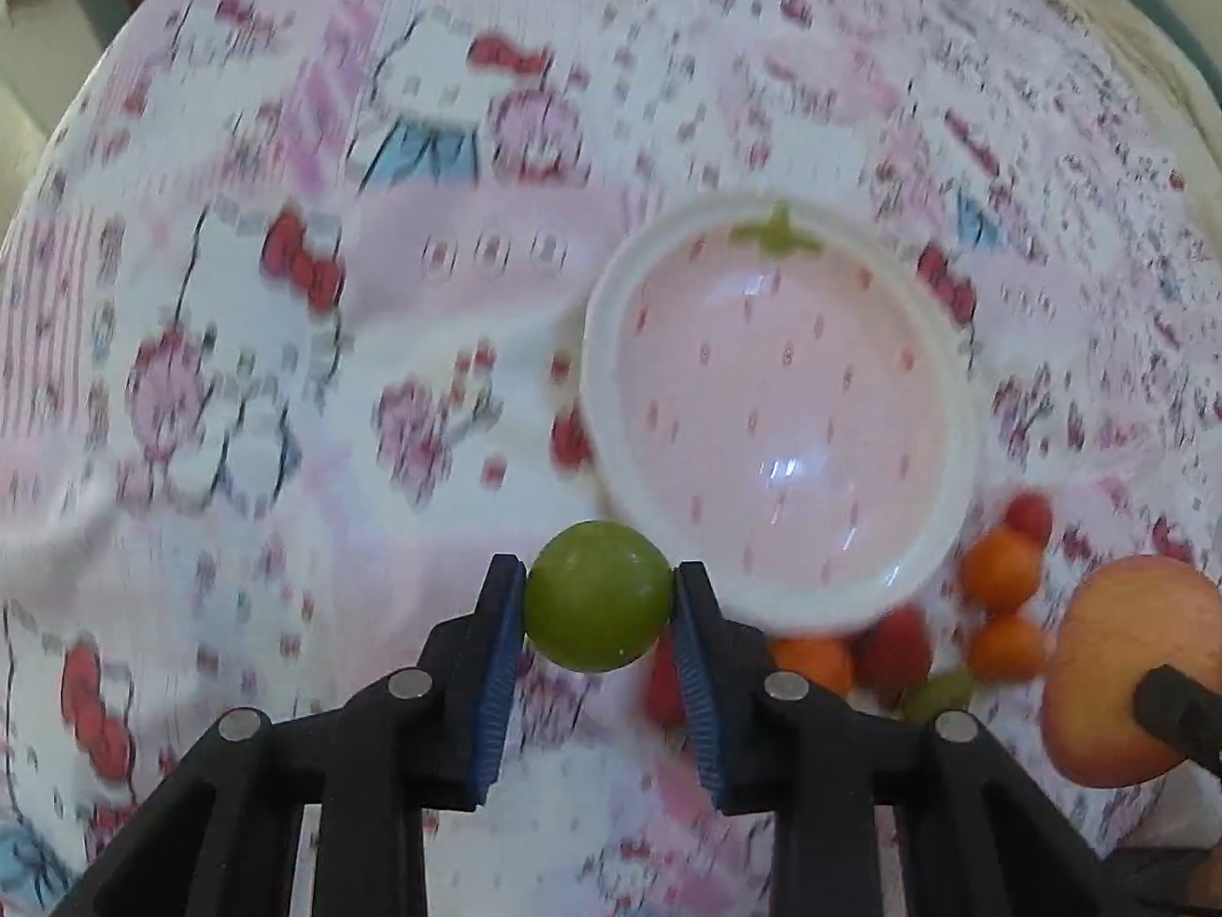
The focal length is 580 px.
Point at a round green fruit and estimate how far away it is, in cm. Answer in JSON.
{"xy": [597, 595], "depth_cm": 11.2}
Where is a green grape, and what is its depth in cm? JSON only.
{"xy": [938, 696], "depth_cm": 19.7}
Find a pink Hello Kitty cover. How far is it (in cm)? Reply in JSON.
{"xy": [312, 299], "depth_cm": 20.8}
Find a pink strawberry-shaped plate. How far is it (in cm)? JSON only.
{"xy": [779, 393], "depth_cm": 25.4}
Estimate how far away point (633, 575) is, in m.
0.11
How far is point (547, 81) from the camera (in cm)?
24.9
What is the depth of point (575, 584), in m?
0.11
